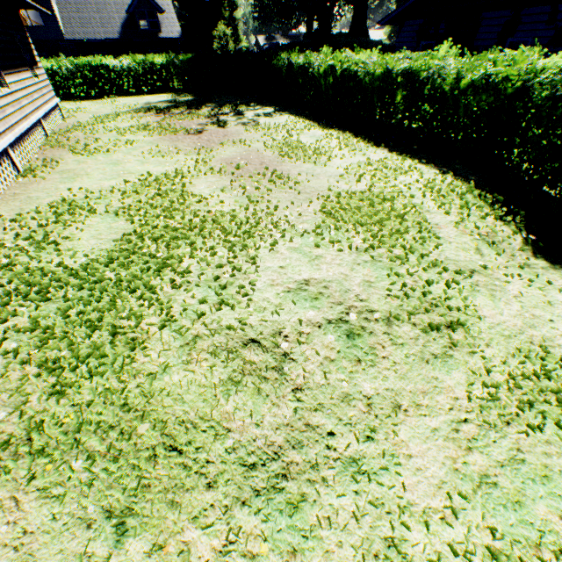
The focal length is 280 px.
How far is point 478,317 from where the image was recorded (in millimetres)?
4242

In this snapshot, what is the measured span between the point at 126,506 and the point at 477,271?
5.77 metres

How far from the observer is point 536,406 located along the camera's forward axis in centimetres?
346

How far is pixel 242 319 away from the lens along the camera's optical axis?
349 cm

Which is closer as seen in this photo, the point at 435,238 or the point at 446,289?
the point at 446,289

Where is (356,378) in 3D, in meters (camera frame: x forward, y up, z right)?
(3.47, -1.21, 0.94)

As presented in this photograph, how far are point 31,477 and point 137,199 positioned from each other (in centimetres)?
570

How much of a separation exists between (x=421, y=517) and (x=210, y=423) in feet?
7.34

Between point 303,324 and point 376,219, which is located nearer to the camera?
point 303,324

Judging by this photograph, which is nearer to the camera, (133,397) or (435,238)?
(133,397)

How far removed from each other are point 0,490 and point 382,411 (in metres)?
3.79

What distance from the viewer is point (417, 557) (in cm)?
246

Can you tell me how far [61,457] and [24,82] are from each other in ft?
48.4

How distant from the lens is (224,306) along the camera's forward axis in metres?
3.76

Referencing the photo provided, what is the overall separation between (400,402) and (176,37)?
38.2m

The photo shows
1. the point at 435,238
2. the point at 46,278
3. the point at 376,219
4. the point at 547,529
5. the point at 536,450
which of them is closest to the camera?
the point at 547,529

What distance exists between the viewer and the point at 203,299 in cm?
371

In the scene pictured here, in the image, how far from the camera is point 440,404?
3479mm

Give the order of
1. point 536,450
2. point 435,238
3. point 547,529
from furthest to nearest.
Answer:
1. point 435,238
2. point 536,450
3. point 547,529

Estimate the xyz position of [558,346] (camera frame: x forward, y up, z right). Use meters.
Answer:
(4.12, -0.96, 4.06)

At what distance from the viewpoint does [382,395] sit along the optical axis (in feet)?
11.2

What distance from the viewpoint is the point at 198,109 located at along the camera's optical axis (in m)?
16.2

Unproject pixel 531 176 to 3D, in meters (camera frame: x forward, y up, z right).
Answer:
(7.32, 2.74, 6.53)
